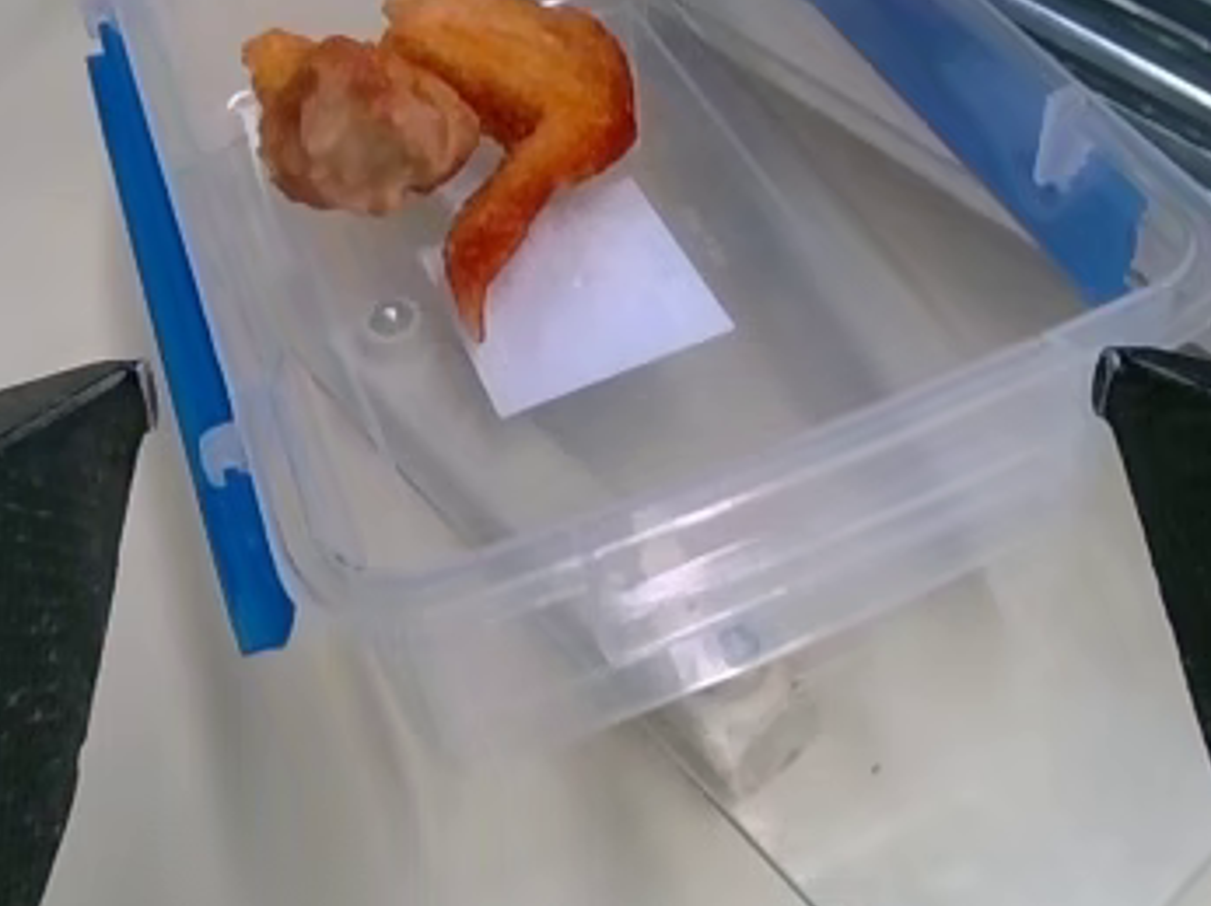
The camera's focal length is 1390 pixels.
Q1. Not the length, the width: how wide is the golden pastry near x=435, y=113?
A1. 4.7 centimeters

Q2. I'd like the distance from the camera to the golden pastry near x=435, y=113.
A2. 29.0 centimeters

